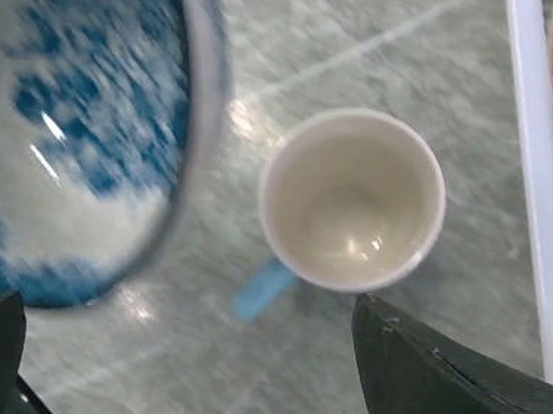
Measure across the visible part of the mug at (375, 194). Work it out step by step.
True size ≈ 8.1 cm
Opposite edges: (262, 221), (443, 179)
Apparent size = sqrt((443 - 262)^2 + (221 - 179)^2) = 186 px
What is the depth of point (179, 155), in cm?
15.8
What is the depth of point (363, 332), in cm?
14.0
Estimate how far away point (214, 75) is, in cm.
14.9
